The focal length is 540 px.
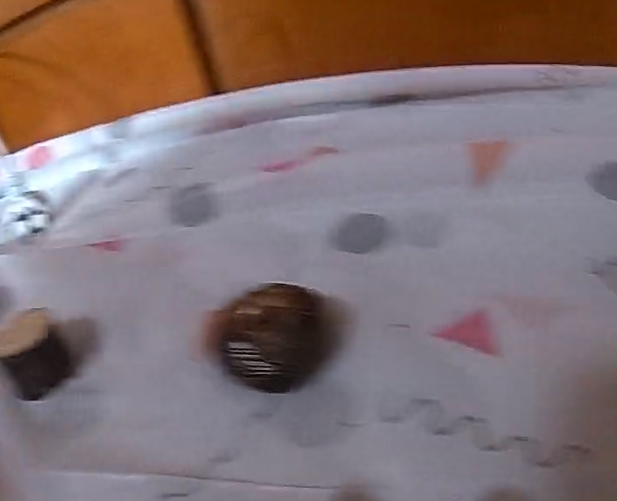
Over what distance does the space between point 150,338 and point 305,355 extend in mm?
81

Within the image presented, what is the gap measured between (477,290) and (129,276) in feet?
0.57

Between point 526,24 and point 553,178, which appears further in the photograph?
point 526,24

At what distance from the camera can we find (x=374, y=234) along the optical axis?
26.2 centimetres

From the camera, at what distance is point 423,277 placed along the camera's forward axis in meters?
0.23

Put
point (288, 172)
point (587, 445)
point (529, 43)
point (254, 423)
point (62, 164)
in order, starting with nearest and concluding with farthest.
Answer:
point (587, 445) → point (254, 423) → point (288, 172) → point (529, 43) → point (62, 164)

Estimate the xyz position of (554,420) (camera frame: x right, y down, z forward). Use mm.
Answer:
(79, 52, 153)

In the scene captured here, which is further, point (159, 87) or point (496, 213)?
point (159, 87)

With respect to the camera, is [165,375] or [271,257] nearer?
[165,375]

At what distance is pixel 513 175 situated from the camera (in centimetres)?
26.3

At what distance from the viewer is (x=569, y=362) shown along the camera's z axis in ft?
0.57

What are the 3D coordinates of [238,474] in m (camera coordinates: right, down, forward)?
(-0.024, 0.071, 0.160)

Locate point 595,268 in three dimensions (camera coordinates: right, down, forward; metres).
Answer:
(0.125, 0.003, 0.212)

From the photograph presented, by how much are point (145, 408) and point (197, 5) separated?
0.34m

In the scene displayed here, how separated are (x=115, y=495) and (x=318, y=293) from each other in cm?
12.0

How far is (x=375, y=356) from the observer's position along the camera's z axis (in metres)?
0.20

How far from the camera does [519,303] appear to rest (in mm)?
203

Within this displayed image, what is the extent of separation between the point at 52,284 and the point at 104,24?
0.848ft

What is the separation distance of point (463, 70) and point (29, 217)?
13.32 inches

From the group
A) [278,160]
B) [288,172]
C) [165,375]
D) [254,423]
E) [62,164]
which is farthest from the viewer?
[62,164]

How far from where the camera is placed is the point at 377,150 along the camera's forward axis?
0.28 metres

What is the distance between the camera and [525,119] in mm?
337

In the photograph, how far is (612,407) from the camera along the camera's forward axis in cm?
15.2
